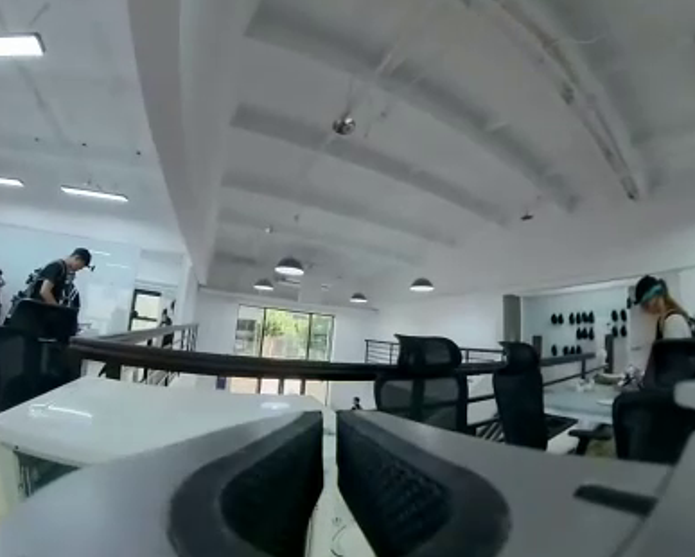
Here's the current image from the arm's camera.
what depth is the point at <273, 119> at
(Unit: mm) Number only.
2963

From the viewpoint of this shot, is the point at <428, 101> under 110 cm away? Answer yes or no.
no

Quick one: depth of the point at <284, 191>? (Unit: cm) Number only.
417.7

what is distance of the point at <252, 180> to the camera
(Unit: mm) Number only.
3969

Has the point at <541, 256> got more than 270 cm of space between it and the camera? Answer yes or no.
yes

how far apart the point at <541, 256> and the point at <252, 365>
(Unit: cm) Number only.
578.1

